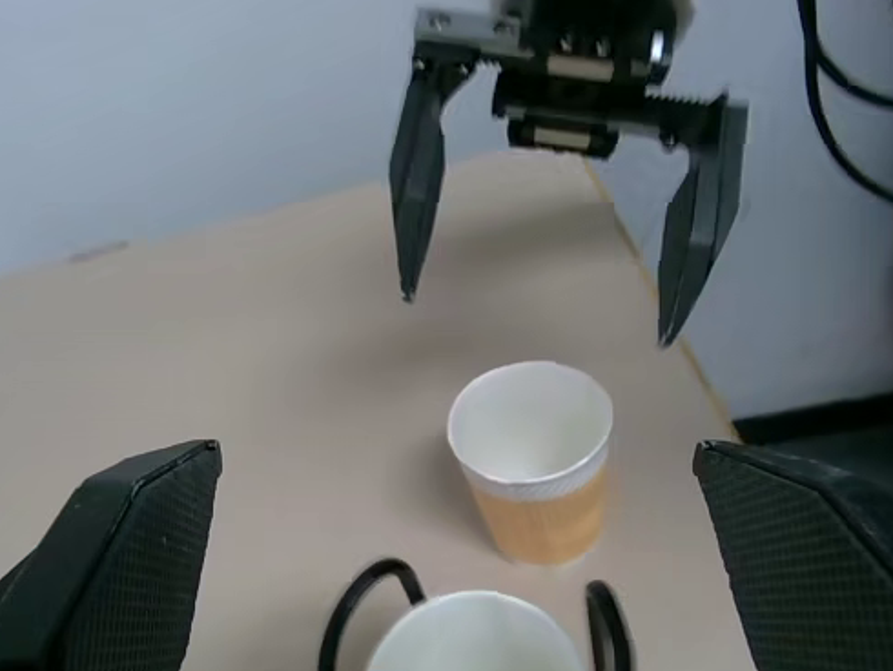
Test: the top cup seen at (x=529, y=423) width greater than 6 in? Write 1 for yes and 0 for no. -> 0
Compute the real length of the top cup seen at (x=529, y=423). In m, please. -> Roughly 0.095 m.
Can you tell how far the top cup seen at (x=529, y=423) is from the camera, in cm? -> Roughly 33.7 cm.
